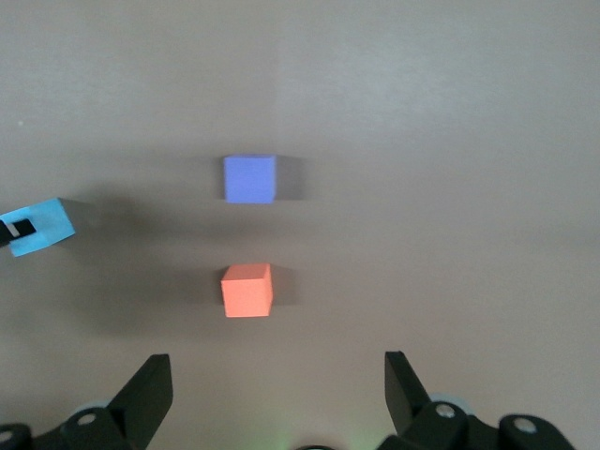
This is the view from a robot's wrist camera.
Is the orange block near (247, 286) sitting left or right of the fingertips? Left
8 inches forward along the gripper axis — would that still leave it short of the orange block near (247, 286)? Yes
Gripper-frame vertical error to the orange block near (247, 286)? Down: 2.7 inches
